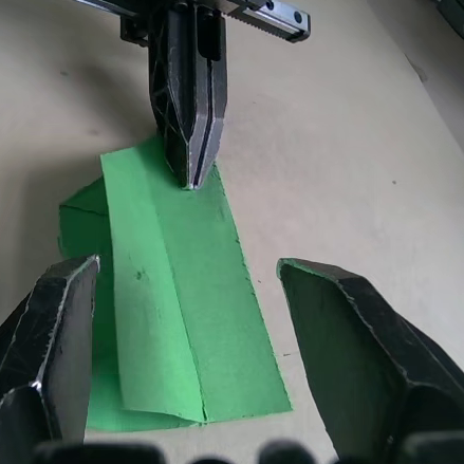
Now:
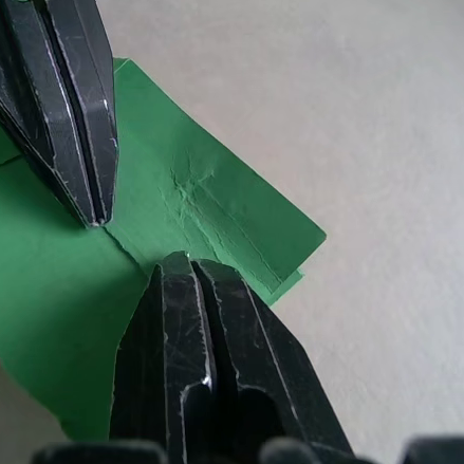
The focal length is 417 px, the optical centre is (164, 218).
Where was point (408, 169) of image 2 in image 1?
hidden
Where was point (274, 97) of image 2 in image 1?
[327, 248]
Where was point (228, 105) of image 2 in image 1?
[297, 243]
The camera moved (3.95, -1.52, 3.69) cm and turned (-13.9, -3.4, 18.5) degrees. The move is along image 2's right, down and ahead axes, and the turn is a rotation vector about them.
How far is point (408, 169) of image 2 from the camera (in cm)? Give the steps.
Same point in image 1: hidden, so can't triangulate
Depth ≈ 13.1 cm
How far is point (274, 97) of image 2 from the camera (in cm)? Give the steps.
Same point in image 1: (327, 248)
Lens distortion: small
Corrected for the turn = (327, 248) rotated by (13.9, 3.4, -18.5) degrees = (345, 86)
Shift in x = 345 - 274 = 71 px
Pixels from centre = 345 - 164 = 181 px
Depth = (focal length × move right - pixels from centre × move ahead) / shift = (417 × 3.95 - 181 × 3.69) / 71 = (1647.15 - 667.89) / 71 = 979.26 / 71 = 13.8 cm
